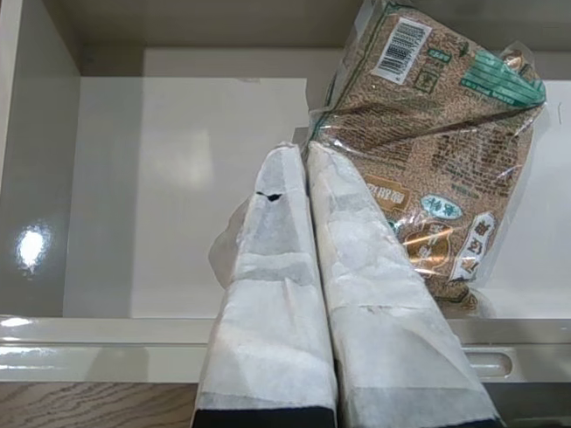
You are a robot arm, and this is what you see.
Range to the spot at pixel column 455, row 244 (inches)?
Answer: Roughly 19.1 inches
farther from camera: the spot at pixel column 235, row 113 or the spot at pixel column 30, row 159?
Answer: The spot at pixel column 235, row 113
Estimate the distance between the camera and the spot at pixel column 194, row 212. [inches]
Answer: Roughly 21.1 inches
What's the range from the camera to the spot at pixel column 372, row 150 (inches)?
Answer: Roughly 20.6 inches
Could you work out the distance between the spot at pixel column 194, row 212 and the spot at pixel column 188, row 70 (inches)?
Answer: Roughly 5.8 inches
Work out how far the spot at pixel column 76, row 141 is from the camera's viewpoint. [inches]
Answer: Roughly 21.4 inches
